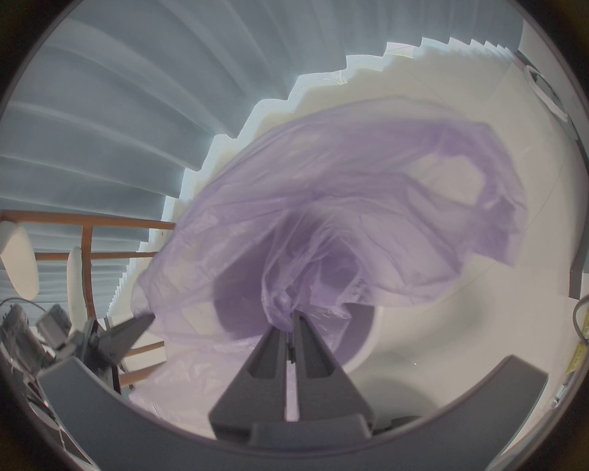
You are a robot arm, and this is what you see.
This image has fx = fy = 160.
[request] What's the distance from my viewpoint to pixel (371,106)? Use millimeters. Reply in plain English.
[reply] The estimated depth of pixel (371,106) from the camera is 364 mm.
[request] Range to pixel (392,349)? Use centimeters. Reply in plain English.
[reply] In this image, the depth of pixel (392,349) is roughly 31.3 cm.
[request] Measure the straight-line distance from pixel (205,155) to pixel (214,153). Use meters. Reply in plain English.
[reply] A straight line from pixel (205,155) to pixel (214,153) would be 0.056 m long.
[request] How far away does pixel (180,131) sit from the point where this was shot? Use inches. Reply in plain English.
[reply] The distance between the lens and pixel (180,131) is 15.8 in.
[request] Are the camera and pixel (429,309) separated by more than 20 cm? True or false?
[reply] True.
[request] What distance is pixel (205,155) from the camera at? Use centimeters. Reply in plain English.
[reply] From where the picture was taken, pixel (205,155) is about 52.9 cm away.
